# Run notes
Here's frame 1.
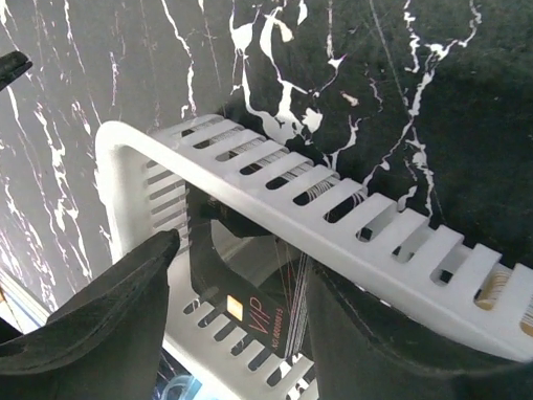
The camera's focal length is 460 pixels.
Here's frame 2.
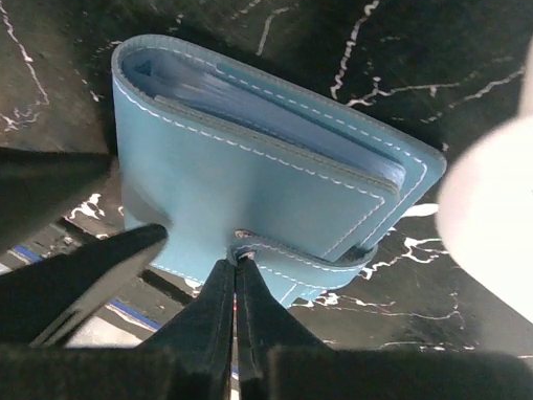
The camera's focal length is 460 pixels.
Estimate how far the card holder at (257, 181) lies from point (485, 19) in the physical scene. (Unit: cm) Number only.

5.9

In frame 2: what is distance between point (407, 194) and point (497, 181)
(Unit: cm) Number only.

5.8

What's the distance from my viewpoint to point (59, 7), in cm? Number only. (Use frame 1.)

20.1

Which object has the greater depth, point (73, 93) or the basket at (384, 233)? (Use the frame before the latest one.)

point (73, 93)

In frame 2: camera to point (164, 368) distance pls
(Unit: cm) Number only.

3.4

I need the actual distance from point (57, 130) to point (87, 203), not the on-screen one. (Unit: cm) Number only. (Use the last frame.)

4.8

